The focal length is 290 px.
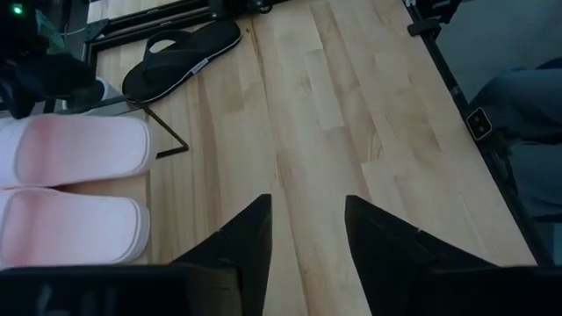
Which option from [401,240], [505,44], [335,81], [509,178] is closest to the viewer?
[401,240]

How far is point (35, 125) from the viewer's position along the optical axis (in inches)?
13.92

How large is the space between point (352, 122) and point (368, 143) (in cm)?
5.0

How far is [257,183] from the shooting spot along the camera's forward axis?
0.505 m

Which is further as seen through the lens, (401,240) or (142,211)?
(142,211)

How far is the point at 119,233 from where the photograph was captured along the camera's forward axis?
32.4cm

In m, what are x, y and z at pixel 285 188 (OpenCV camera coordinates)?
(0.005, 0.048, 0.496)

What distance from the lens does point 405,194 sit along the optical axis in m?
0.464

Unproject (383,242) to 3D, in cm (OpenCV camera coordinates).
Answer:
(2.6, 2.1, 7.4)

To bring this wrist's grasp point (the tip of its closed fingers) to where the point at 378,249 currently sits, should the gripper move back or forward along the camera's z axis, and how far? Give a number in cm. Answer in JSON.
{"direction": "back", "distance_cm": 3.3}

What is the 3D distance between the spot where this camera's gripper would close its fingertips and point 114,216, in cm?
31.6

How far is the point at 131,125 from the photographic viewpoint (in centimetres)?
38.0

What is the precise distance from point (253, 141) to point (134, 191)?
231mm

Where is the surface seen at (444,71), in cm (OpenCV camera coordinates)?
(31.0, -17.2, 54.1)

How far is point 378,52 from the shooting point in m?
0.580

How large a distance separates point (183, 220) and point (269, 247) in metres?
0.443

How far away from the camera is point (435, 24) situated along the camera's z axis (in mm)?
575

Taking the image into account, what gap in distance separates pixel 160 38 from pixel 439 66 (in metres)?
0.586

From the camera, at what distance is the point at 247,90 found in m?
0.585

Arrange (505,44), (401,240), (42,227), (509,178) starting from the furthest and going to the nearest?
1. (505,44)
2. (509,178)
3. (42,227)
4. (401,240)

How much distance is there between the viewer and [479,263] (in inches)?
2.39

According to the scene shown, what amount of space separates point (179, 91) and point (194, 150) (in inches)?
5.95

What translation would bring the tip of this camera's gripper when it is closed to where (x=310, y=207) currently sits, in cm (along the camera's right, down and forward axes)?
(3.6, 5.9, 36.8)

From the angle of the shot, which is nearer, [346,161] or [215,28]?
[346,161]

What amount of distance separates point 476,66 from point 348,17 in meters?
1.325

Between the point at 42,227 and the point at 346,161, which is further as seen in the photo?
the point at 346,161

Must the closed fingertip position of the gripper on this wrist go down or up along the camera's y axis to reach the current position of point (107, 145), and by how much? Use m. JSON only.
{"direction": "up", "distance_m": 0.040}
